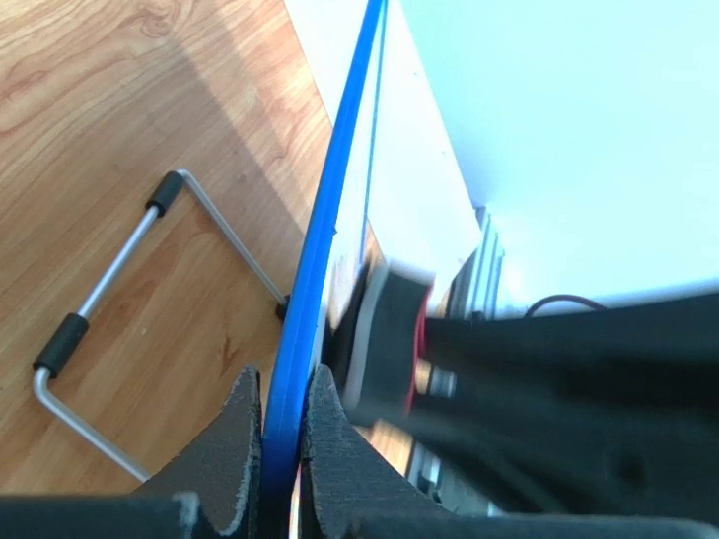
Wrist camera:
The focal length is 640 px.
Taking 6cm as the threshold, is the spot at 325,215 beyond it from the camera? yes
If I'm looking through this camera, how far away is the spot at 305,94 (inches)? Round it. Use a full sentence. The spot at 305,94 is at a depth of 19in.
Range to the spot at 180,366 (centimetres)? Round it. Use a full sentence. Measured from the camera, the spot at 180,366 is 30cm away.
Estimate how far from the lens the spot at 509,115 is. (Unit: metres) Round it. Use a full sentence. From where the picture was taken, the spot at 509,115 is about 0.76m away.
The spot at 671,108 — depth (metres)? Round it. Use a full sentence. In camera coordinates, the spot at 671,108 has a depth of 0.73m.
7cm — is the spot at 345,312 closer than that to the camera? no
